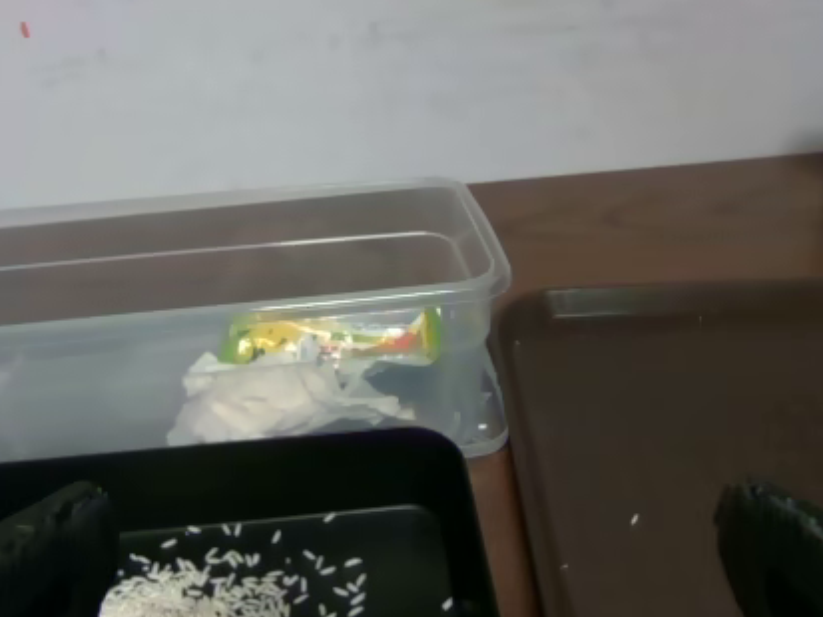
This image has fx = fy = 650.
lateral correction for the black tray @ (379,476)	Left
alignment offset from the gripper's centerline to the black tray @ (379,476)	Left: 1.5 cm / down: 13.5 cm
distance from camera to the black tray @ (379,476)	29.4 cm
